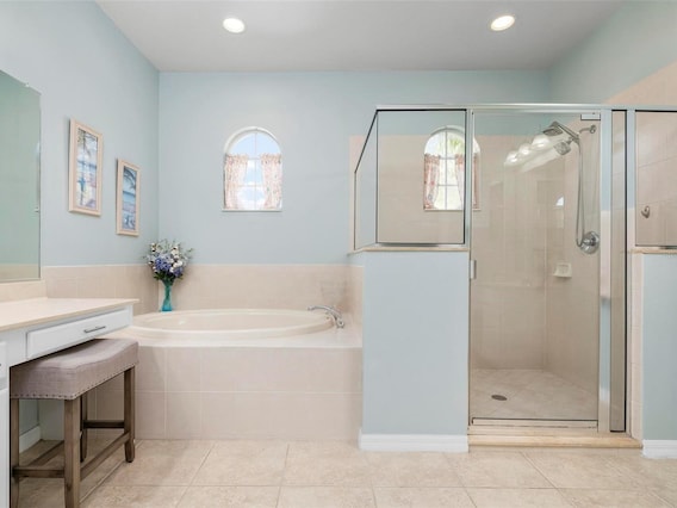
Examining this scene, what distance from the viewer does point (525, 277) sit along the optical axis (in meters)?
2.11

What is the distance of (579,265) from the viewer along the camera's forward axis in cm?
208

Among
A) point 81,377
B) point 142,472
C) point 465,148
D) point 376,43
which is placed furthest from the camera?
point 376,43

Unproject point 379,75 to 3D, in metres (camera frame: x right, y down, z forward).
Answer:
(0.38, -1.65, 3.32)

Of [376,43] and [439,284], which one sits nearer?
[439,284]

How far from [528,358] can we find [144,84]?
141 inches

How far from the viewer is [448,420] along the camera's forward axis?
74.2 inches

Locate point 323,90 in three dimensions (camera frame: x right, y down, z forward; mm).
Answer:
(-142, -1518, 3307)

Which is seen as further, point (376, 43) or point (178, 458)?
point (376, 43)

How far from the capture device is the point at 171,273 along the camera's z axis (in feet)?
9.89

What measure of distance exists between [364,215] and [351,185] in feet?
2.27

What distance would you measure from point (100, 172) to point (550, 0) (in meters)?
3.24

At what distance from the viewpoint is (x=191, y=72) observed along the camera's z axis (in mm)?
3251

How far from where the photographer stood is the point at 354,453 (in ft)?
6.01

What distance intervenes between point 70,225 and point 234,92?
1.89 metres

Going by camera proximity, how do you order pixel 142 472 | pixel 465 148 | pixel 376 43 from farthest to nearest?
1. pixel 376 43
2. pixel 465 148
3. pixel 142 472

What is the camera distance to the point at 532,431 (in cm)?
196

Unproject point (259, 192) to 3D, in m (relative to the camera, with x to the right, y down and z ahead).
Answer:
(-0.75, -0.58, 3.36)

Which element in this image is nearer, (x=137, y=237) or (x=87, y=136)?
(x=87, y=136)

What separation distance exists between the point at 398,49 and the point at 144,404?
3.14 metres

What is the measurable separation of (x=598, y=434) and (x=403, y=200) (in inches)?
64.6

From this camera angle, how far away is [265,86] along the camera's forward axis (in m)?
3.28

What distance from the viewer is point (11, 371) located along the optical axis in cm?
126
